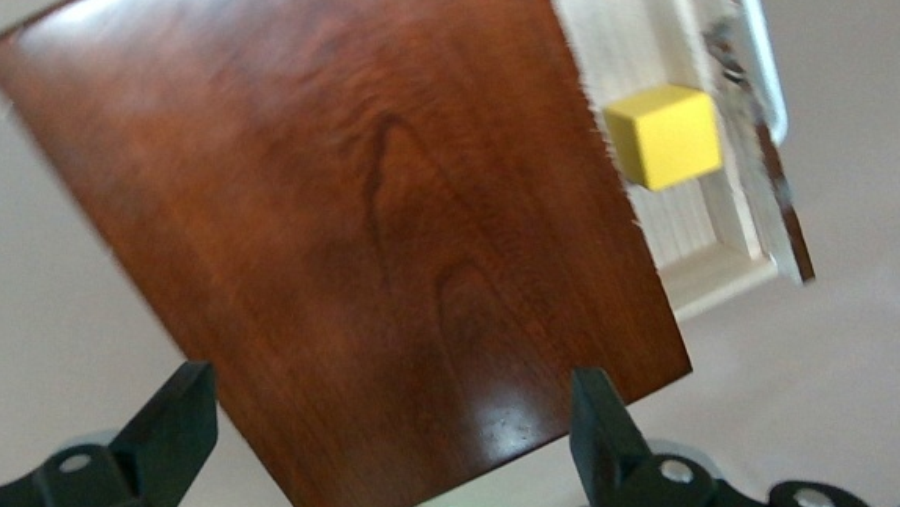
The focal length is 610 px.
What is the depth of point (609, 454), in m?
0.117
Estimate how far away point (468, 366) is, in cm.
35.4
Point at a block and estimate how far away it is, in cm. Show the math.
Pixel: (660, 137)
Edge pixels: (649, 88), (683, 182)
Span in pixels = sqrt((683 - 649)**2 + (182 - 88)**2) = 100 px
Actual span ~ 7.1 cm
Distance = focal length * actual span / span in pixels = 610 * 7.1 / 100 = 43.3 cm
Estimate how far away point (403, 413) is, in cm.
35.7
